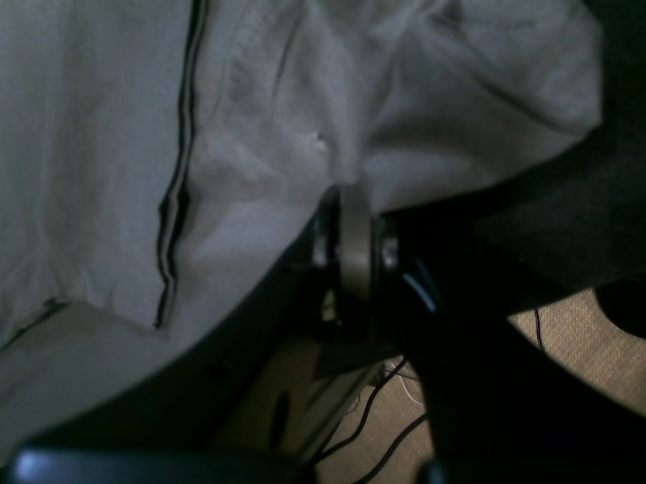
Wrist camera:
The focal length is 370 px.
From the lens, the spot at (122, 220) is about 19 cm away.
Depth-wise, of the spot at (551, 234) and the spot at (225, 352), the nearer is the spot at (225, 352).
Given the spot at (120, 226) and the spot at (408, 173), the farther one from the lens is the spot at (120, 226).
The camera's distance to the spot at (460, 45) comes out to 9 cm.
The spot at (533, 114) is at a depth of 9 cm.
